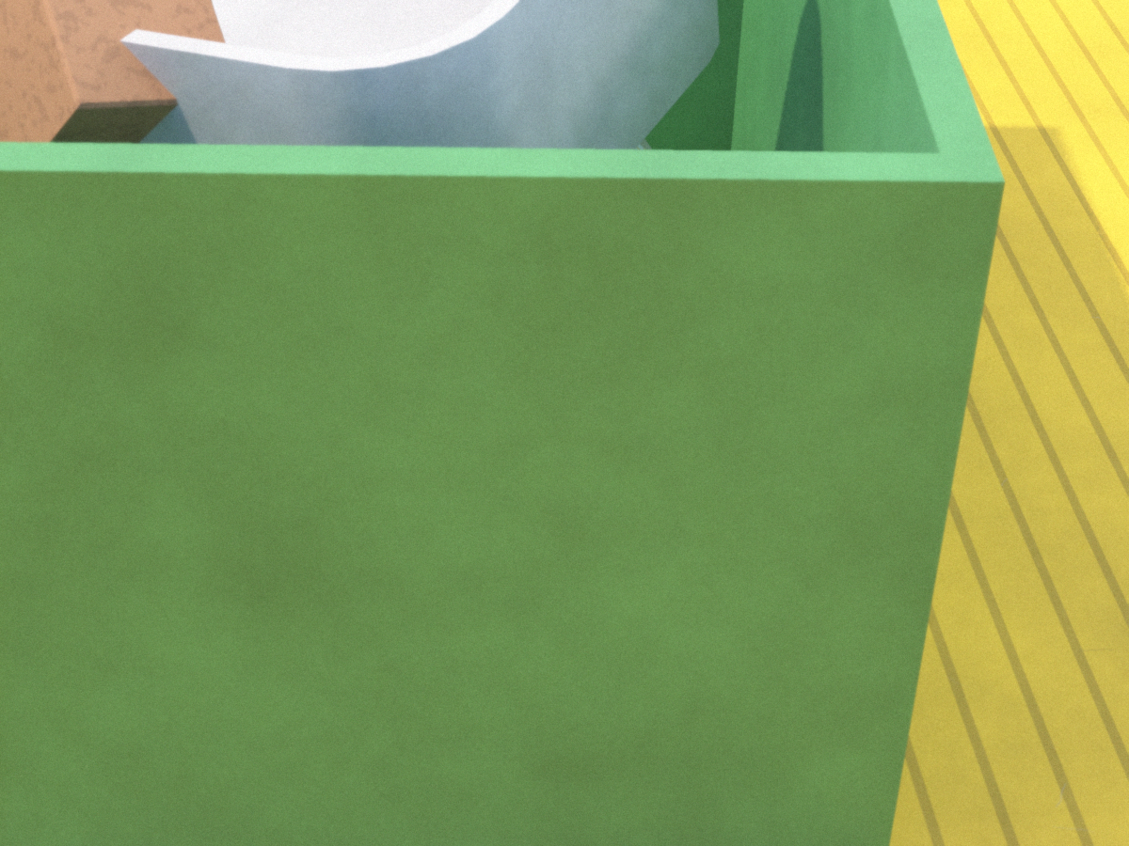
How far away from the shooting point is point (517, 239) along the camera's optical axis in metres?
0.365

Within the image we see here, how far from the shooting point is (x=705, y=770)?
0.444 m

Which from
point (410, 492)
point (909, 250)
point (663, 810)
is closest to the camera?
point (909, 250)

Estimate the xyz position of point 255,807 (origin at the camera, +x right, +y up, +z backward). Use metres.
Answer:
(-0.065, -0.081, -0.447)

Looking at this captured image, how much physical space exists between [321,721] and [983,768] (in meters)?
0.155

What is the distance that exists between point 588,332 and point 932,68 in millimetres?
82

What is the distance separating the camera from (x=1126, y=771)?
48.6cm

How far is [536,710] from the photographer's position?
432mm

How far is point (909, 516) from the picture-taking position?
404 millimetres

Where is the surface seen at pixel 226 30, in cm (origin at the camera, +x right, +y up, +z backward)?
(-8.4, 9.7, -52.6)

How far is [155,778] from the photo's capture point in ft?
1.448

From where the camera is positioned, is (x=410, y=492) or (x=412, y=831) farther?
(x=412, y=831)

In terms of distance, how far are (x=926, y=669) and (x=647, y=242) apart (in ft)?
0.610

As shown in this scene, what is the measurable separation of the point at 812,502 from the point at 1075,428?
0.212 m

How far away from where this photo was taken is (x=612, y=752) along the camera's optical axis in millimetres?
440

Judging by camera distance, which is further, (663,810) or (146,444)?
(663,810)

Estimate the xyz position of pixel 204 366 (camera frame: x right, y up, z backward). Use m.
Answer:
(-0.064, 0.010, -0.379)

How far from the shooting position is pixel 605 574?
41.1cm

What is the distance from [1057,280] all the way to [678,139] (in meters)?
0.128

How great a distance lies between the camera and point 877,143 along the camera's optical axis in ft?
1.401

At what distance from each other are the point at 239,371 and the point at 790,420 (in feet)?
0.329

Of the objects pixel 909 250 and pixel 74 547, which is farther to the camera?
pixel 74 547

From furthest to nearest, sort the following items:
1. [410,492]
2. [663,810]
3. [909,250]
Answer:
[663,810] > [410,492] > [909,250]
